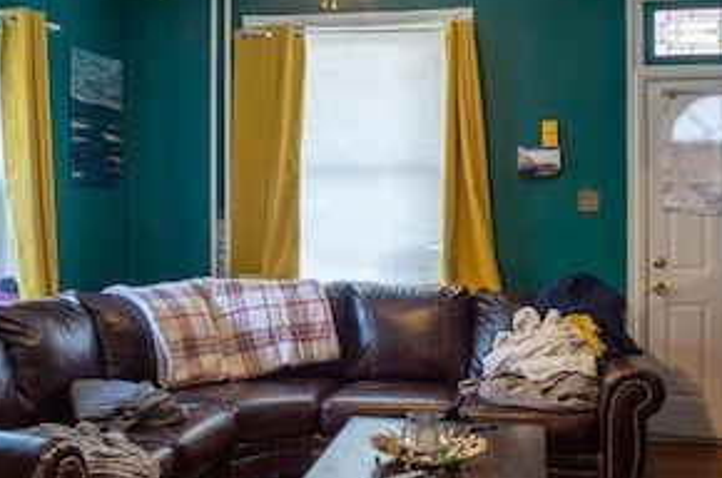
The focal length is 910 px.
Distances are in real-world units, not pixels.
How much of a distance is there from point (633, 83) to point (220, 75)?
236 cm

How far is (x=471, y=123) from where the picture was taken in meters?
5.04

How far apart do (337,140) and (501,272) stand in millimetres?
1203

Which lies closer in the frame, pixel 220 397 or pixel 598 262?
pixel 220 397

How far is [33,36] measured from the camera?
13.7ft

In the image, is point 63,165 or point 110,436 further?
point 63,165

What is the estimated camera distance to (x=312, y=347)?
15.0 ft

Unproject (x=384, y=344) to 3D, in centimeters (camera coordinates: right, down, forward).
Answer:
(12, 54, 463)

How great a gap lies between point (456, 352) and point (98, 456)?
6.97 feet

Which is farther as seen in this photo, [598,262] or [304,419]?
[598,262]

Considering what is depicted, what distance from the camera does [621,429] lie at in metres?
3.86

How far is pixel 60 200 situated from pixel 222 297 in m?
1.04

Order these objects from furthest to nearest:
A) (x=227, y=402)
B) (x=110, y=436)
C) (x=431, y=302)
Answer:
(x=431, y=302) → (x=227, y=402) → (x=110, y=436)

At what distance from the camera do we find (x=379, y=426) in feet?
11.1

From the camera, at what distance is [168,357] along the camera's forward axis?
13.5 ft

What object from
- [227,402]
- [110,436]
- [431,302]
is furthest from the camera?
[431,302]

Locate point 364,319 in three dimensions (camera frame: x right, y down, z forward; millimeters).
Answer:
(14, 419, 4726)

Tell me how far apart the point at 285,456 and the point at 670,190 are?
2577 millimetres

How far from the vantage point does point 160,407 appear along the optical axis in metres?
3.52

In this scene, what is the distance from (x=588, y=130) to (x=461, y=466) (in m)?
2.77

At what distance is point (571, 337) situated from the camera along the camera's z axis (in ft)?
13.8

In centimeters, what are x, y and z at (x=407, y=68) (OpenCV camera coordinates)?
(26, -97, 518)

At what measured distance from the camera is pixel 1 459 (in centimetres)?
255
